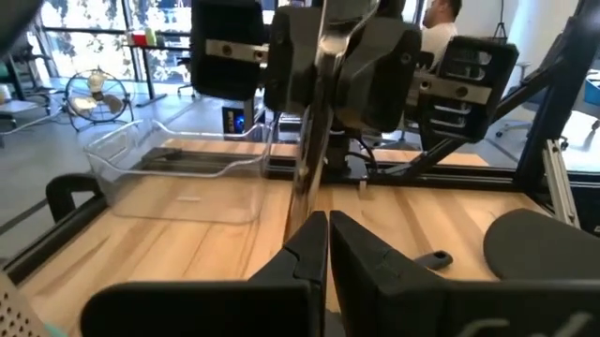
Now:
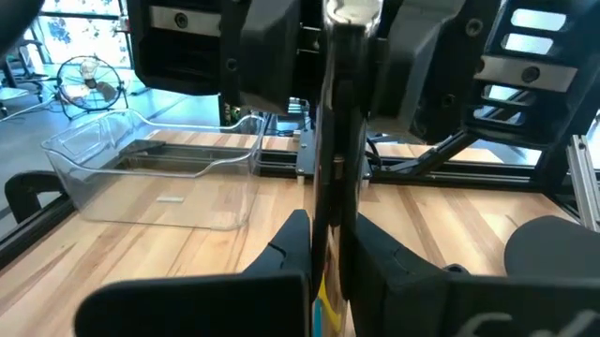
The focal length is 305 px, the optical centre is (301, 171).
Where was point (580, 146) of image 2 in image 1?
[554, 150]
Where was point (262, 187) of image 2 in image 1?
[271, 188]
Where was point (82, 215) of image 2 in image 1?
[114, 211]
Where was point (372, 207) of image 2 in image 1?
[369, 204]
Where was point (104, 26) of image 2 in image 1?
[108, 40]
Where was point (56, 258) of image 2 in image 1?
[95, 247]
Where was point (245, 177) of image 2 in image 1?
[255, 179]
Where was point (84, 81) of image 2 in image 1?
[92, 94]
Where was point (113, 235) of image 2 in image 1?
[142, 228]
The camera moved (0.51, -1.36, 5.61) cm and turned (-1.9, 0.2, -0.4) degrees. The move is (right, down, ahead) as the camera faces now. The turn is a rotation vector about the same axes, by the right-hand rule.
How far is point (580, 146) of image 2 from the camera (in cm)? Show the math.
Same point in image 1: (554, 150)
Lens distortion: small
With the camera's turn undone = (554, 150) rotated by (1.9, -0.2, 0.4) degrees = (553, 142)
Parallax in x = 553 - 580 = -27 px
Pixels from centre = 553 - 301 = 252 px
Depth = (focal length * move right - pixels from centre * move ahead) / parallax = (305 * 0.51 - 252 * 5.61) / (-27) = (155.55 - 1413.72) / (-27) = -1258.17 / (-27) = 46.6 cm
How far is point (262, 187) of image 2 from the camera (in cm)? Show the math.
Same point in image 1: (271, 188)
Lens distortion: small
With the camera's turn undone = (271, 188) rotated by (1.9, -0.2, 0.4) degrees = (270, 178)
Parallax in y = 178 - 187 = -9 px, too small to triangulate
Estimated depth: about 49.2 cm
